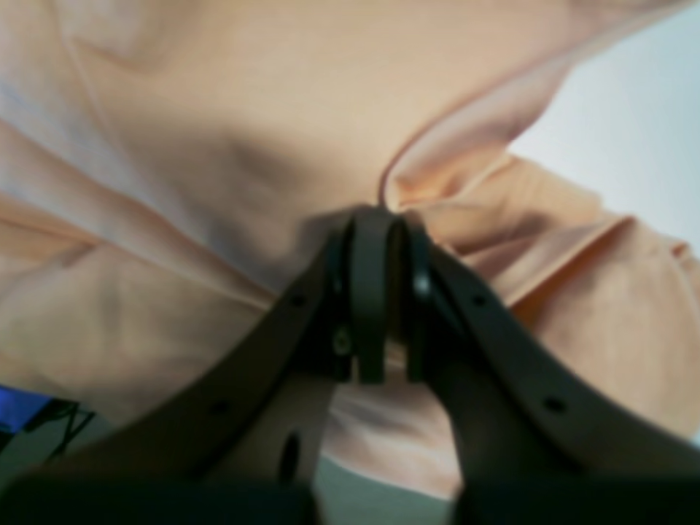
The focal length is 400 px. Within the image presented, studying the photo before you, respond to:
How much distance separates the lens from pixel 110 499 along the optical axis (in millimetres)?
39

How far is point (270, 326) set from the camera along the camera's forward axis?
3.09 inches

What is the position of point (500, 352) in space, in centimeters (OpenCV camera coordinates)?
(2.6, 1.5, 6.6)

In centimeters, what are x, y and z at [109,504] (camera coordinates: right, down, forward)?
(-2.2, 2.2, 3.9)

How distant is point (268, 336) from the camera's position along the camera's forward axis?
7.6 cm

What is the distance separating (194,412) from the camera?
0.059m

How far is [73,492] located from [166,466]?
0.011 meters

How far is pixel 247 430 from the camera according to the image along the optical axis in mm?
58

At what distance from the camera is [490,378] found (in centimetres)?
6.6

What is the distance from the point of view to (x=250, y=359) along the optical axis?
0.070 m

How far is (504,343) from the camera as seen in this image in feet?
0.224

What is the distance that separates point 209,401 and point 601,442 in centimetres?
5.5

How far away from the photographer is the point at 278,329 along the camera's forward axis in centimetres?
7.8

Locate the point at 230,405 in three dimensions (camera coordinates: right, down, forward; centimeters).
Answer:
(-1.7, 2.1, 6.0)
